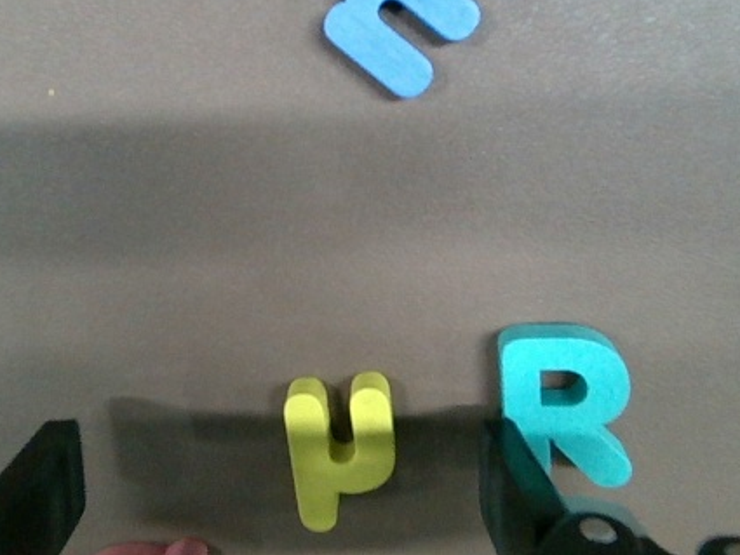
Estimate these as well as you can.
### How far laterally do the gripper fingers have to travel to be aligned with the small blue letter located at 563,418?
6.0 centimeters to the right.

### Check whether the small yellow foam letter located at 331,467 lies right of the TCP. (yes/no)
Yes.

